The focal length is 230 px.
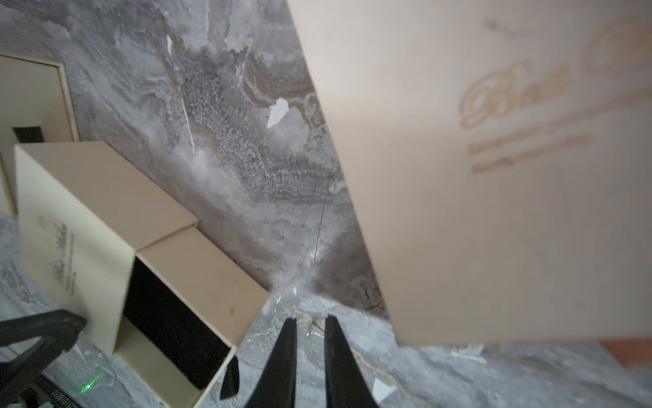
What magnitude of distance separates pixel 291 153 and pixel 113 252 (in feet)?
0.282

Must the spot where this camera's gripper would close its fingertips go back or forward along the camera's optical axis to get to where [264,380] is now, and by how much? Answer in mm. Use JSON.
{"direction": "back", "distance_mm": 31}

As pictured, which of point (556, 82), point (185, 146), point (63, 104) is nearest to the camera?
point (556, 82)

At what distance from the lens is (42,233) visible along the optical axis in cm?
11.5

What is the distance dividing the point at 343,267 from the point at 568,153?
78mm

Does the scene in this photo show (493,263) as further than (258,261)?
No

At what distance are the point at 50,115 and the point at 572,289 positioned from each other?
9.14 inches

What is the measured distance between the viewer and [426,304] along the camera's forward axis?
0.057m

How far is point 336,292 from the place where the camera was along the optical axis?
0.107 m

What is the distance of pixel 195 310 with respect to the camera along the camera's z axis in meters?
0.091

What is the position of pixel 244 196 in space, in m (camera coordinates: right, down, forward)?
(-0.034, -0.002, 0.112)

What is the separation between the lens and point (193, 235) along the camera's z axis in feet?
0.387

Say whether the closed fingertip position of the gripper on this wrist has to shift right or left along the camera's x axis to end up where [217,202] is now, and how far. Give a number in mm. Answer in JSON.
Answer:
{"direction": "left", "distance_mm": 50}

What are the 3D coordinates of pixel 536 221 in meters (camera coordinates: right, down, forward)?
(0.044, 0.004, 0.045)

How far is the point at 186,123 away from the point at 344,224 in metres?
0.090

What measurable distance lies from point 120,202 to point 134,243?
0.026 meters

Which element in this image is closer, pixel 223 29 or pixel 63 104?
pixel 223 29

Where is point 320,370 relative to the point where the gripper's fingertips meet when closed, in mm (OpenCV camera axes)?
(3, 33, 27)

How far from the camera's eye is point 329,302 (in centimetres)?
11.0

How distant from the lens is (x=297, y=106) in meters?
0.092

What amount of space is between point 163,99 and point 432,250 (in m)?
0.134

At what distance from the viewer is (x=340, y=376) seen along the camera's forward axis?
2.52 inches

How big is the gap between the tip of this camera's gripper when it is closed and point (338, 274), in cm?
2.4

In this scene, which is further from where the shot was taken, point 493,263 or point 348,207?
point 348,207

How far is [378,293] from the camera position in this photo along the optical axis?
0.327 ft

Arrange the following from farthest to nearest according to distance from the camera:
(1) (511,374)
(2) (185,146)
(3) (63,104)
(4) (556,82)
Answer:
1. (3) (63,104)
2. (2) (185,146)
3. (1) (511,374)
4. (4) (556,82)

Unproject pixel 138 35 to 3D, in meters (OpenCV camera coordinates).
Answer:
(-0.086, -0.076, 0.111)
